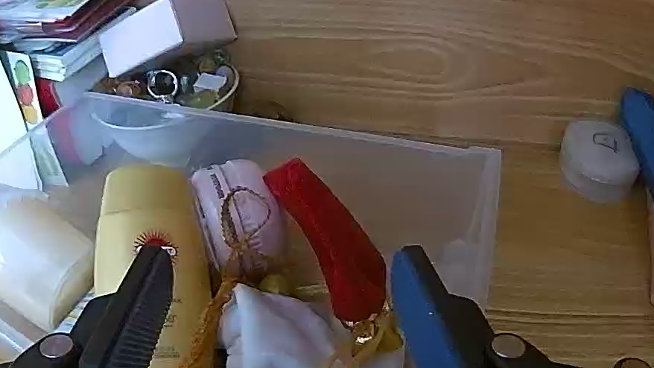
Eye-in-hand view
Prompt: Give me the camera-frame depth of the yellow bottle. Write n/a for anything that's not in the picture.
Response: It's about 18.2 cm away.

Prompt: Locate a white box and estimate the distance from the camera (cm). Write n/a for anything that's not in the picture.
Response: (167, 32), 28.5 cm

